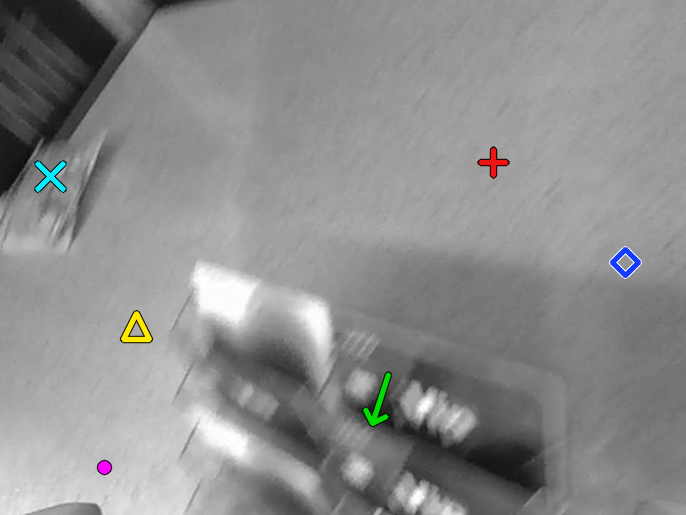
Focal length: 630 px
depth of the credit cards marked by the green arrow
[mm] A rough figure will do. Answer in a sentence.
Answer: The distance from the camera to the credit cards marked by the green arrow is 222mm.
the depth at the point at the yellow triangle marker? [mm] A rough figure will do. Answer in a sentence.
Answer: The range from the camera to the point at the yellow triangle marker is 481mm.
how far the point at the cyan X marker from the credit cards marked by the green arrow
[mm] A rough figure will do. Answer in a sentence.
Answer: The Euclidean distance from the point at the cyan X marker to the credit cards marked by the green arrow measures 538mm.
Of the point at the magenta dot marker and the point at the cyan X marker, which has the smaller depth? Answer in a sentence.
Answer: The nearer to the camera, of the point at the magenta dot marker and the point at the cyan X marker, is the point at the magenta dot marker.
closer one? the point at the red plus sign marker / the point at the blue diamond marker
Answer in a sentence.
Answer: Looking at the point at the red plus sign marker and the point at the blue diamond marker, the camera sits closer to the point at the blue diamond marker.
